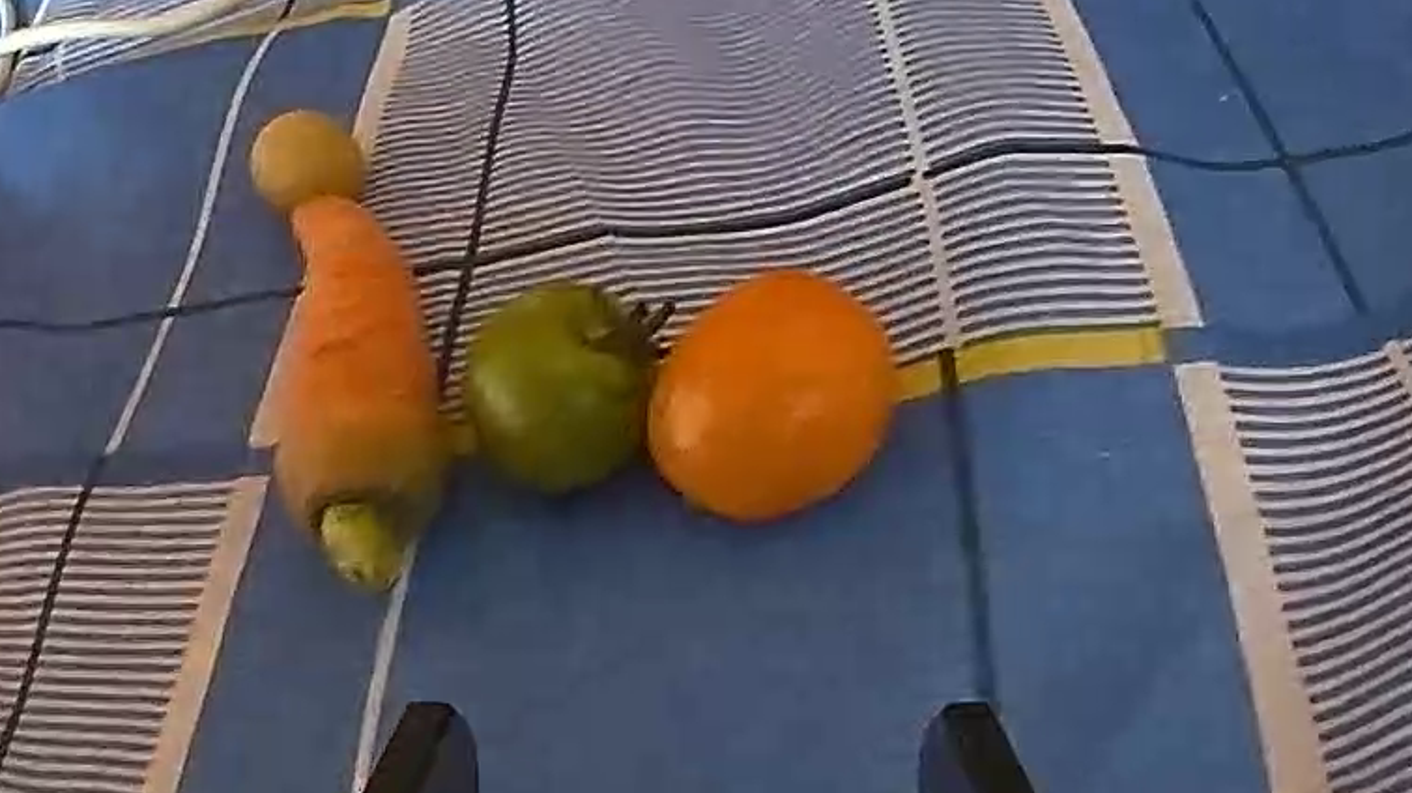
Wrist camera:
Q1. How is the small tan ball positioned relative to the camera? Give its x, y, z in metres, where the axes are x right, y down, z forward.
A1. (-0.087, -0.059, 0.243)

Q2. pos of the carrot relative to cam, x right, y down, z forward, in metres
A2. (-0.056, -0.009, 0.183)

